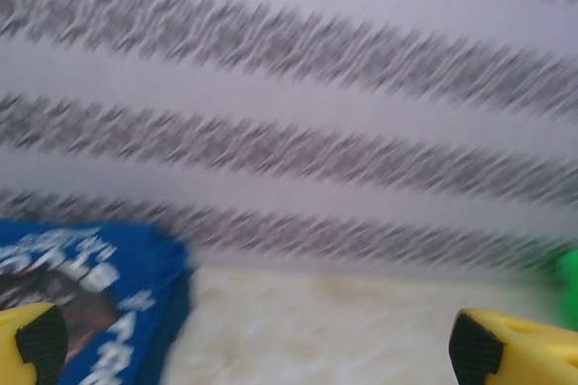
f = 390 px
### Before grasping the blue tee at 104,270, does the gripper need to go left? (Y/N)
Y

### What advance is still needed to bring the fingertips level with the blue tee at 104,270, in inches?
11.0 in

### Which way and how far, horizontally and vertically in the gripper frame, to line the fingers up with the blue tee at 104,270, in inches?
left by 6.8 in, then down by 8.2 in

